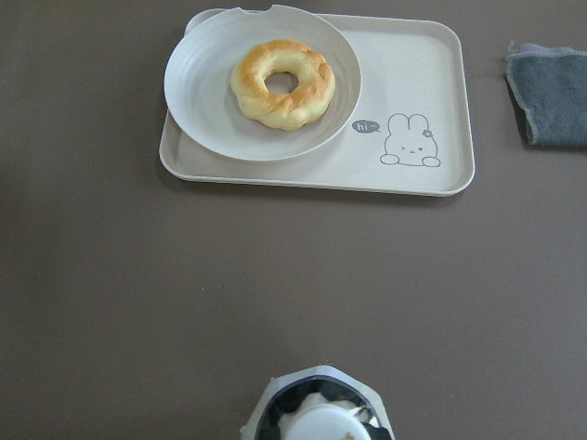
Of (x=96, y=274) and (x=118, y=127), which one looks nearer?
(x=96, y=274)

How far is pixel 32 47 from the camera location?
1.580ft

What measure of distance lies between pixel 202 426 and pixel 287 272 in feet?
0.458

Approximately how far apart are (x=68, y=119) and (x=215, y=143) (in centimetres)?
15.9

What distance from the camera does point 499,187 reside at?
16.53 inches

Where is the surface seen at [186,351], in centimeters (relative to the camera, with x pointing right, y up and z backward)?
(-8.8, -10.8, -35.5)

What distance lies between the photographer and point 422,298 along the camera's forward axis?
37.5 centimetres

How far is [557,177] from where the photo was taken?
42.5 centimetres

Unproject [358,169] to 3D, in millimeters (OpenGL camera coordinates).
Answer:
(64, 50, -423)

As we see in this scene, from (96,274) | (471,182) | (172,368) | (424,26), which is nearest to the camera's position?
(172,368)

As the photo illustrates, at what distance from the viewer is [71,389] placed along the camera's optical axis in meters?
0.342

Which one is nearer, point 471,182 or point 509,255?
point 509,255

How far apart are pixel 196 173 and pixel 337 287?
0.173 meters

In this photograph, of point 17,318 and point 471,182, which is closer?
point 17,318

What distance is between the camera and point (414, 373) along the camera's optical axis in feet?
1.151

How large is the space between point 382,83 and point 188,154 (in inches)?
8.65

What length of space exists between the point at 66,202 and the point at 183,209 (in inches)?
4.35

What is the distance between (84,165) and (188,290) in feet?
0.548

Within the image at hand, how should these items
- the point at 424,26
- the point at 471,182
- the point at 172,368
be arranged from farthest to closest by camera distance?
1. the point at 424,26
2. the point at 471,182
3. the point at 172,368

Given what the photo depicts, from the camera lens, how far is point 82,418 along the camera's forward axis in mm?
334

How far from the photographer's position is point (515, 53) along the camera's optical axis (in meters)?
0.487

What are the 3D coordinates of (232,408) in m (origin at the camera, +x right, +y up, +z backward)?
(-0.048, -0.148, -0.338)

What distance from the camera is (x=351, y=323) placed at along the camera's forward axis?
36.6 centimetres
